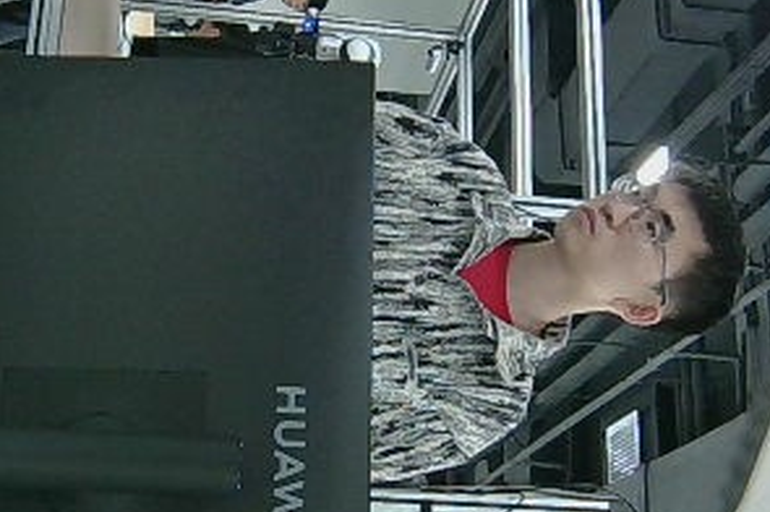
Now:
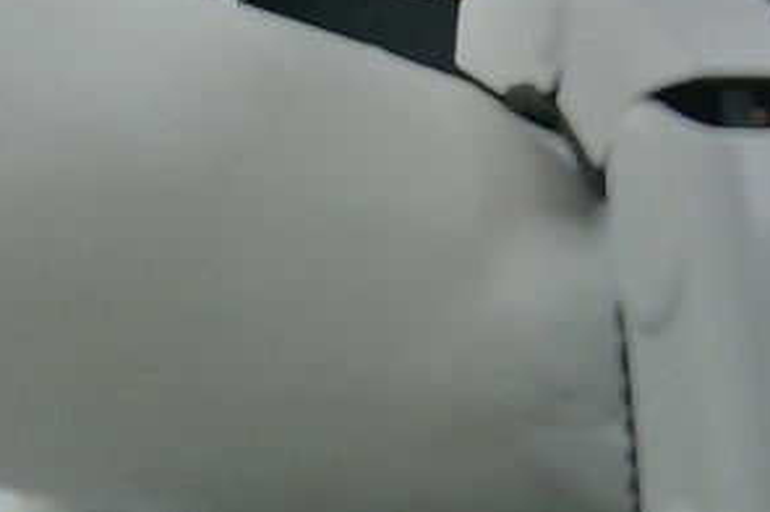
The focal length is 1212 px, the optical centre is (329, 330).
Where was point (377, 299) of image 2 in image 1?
out of view
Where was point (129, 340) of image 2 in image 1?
out of view
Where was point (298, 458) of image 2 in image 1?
out of view
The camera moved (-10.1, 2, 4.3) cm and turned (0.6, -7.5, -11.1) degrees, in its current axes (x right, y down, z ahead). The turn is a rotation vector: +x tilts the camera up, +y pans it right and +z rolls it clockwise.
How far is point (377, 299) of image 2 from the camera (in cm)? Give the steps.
In image 1: out of view, so can't triangulate
Estimated depth ≈ 11.3 cm
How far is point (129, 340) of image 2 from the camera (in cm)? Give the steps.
In image 1: out of view, so can't triangulate
Estimated depth ≈ 11.0 cm
